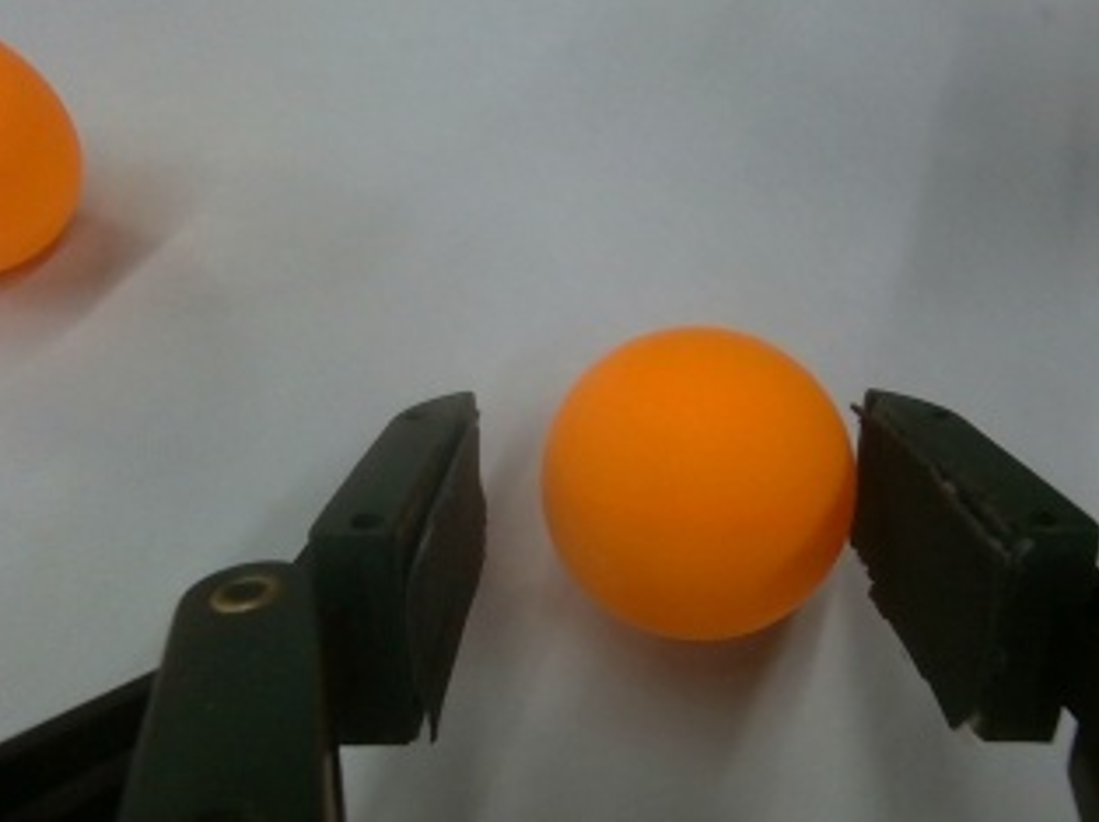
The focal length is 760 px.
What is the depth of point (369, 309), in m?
0.136
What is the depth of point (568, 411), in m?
0.094
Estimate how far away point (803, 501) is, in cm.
8.5
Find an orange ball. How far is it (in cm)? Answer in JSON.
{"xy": [701, 477], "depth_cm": 8.2}
